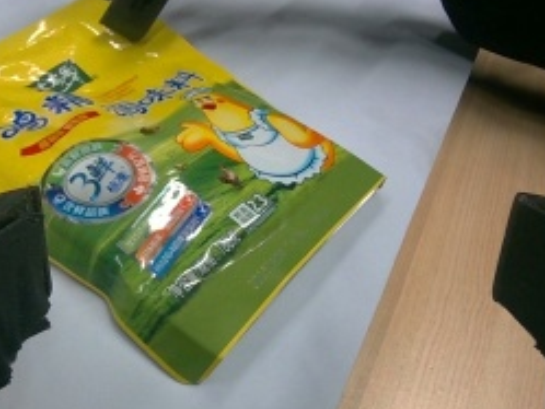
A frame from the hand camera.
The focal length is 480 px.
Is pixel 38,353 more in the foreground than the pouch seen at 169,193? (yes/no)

yes

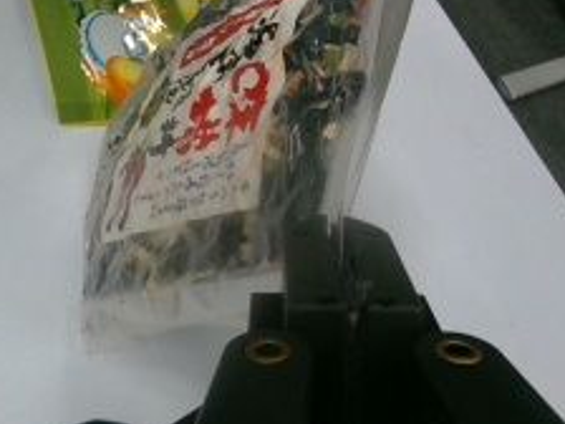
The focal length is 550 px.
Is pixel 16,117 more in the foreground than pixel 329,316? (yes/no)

no

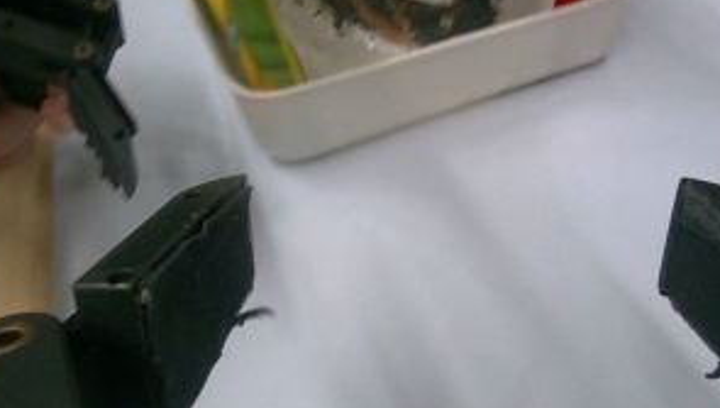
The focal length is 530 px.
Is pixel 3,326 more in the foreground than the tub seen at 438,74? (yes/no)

yes

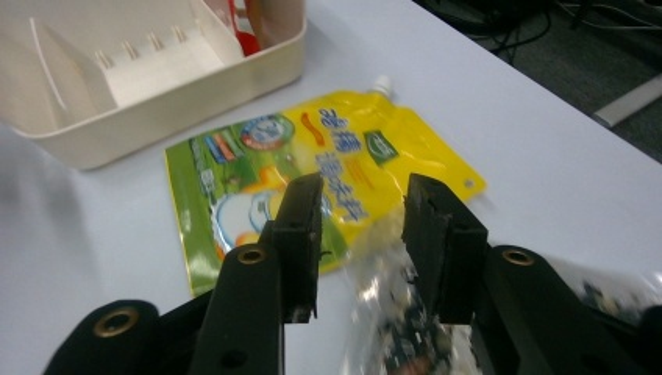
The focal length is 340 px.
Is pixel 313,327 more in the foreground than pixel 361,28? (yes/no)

yes

